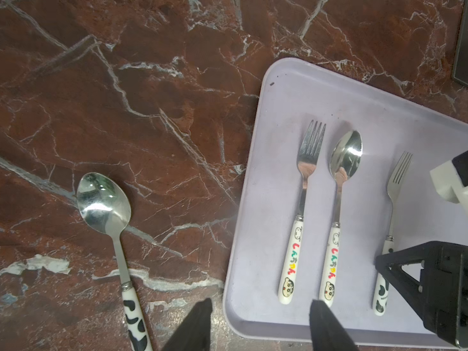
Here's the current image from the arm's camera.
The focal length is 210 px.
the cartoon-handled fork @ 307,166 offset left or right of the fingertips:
5.2 cm to the right
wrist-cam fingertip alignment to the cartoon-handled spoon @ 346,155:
9.2 cm to the right, then 1.6 cm up
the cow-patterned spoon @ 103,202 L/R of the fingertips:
left
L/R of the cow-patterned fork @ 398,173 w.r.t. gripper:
right
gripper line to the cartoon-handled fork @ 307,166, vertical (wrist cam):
0.4 cm up
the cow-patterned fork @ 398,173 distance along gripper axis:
18.1 cm
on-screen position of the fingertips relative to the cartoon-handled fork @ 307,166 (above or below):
below
